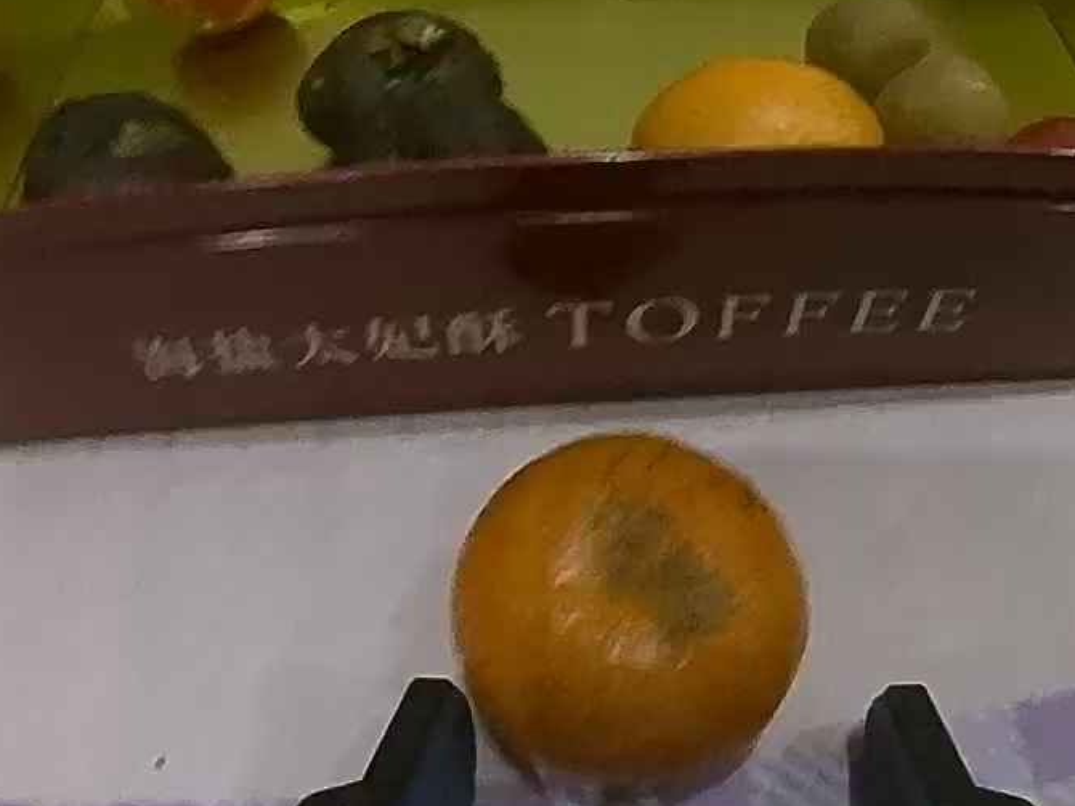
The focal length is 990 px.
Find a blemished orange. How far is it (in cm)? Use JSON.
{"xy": [631, 628], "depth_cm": 10.4}
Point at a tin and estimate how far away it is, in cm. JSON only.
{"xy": [562, 323], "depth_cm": 13.5}
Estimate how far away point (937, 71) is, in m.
0.164
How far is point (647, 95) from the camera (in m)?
0.191
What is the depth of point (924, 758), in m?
0.102
